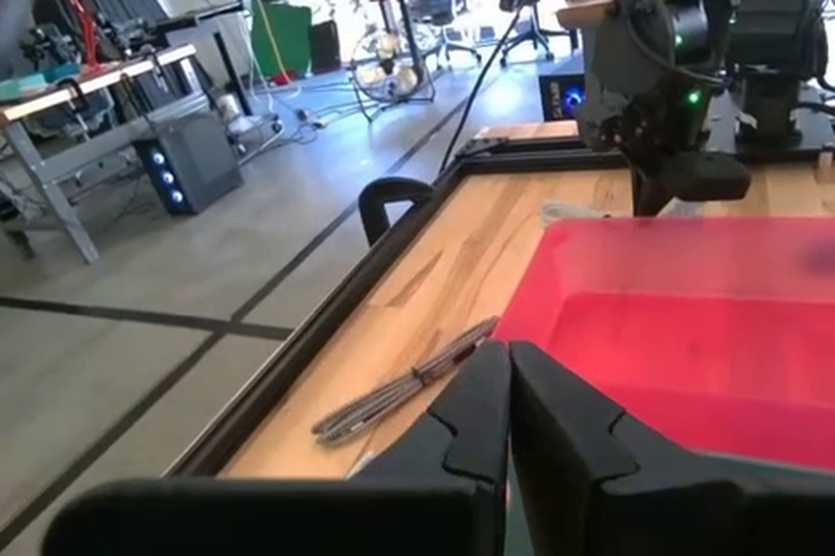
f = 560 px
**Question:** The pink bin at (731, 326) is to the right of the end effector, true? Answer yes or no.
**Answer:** yes

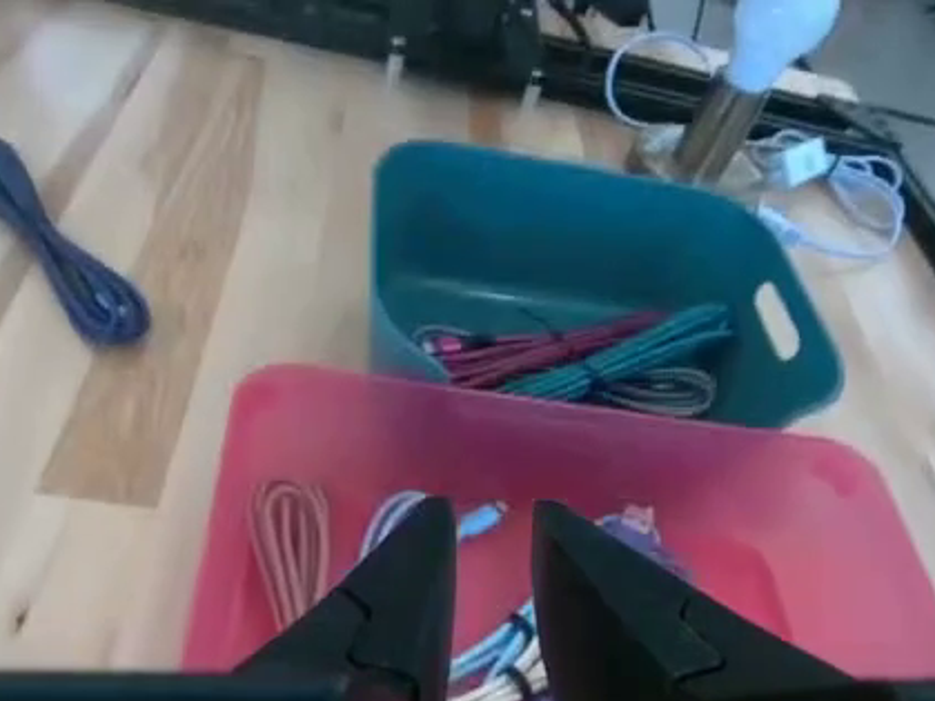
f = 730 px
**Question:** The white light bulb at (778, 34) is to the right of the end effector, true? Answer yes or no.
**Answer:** yes

